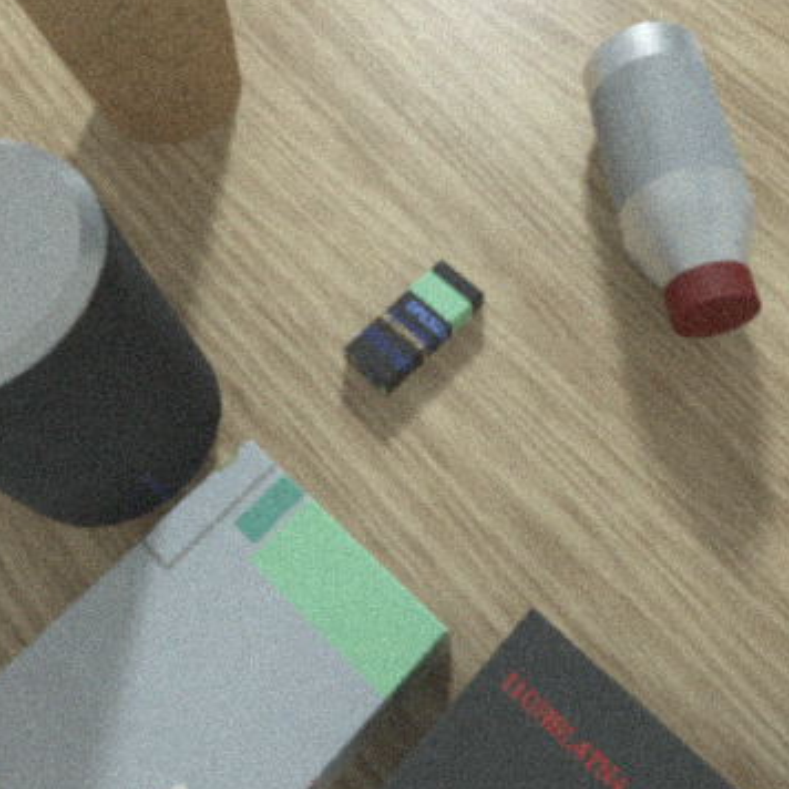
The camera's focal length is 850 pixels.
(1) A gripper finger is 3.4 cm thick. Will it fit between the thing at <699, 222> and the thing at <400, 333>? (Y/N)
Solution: Y
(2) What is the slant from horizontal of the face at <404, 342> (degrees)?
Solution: 0
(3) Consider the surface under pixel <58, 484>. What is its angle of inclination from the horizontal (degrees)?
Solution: 90
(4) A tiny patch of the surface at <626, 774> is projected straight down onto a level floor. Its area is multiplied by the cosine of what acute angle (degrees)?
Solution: 0
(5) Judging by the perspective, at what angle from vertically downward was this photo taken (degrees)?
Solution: 23
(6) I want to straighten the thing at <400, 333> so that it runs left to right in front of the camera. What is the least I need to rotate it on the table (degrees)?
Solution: 45
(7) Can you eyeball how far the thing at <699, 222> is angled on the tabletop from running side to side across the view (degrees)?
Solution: 84
